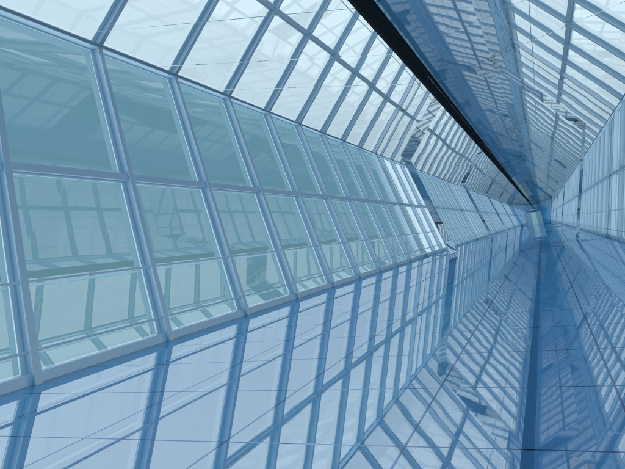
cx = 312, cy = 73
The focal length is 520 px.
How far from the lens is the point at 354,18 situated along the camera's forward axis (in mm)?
6477

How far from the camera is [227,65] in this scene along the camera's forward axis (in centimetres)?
923

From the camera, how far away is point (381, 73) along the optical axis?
9084 mm

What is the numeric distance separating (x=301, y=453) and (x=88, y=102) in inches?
2082

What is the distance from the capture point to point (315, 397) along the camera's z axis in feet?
11.3

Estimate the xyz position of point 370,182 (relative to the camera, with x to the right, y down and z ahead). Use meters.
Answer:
(4.04, 7.67, 36.23)

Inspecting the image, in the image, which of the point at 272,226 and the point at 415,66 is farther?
the point at 272,226

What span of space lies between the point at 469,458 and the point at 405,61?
657 centimetres

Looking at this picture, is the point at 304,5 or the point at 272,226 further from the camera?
the point at 272,226

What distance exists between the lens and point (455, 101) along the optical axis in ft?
37.1

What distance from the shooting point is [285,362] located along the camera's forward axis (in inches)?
182

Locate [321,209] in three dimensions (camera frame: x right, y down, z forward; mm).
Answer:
(599, 8587, 32698)

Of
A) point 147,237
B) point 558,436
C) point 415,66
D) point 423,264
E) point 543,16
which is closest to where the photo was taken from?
point 558,436

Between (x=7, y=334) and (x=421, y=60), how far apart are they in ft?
173

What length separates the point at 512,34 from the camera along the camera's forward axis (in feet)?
27.8

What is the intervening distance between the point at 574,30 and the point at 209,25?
21.2 ft

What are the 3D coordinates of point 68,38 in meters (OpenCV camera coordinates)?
(-3.81, -0.55, 8.07)

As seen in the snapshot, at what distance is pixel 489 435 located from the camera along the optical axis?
249cm

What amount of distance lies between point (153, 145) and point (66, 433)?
4462 cm

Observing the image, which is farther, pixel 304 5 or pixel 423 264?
pixel 423 264

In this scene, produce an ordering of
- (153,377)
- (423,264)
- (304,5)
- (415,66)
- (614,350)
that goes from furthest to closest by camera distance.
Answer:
1. (423,264)
2. (415,66)
3. (304,5)
4. (153,377)
5. (614,350)

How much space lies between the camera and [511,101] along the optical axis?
1294 cm

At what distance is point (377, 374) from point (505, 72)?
7.68m
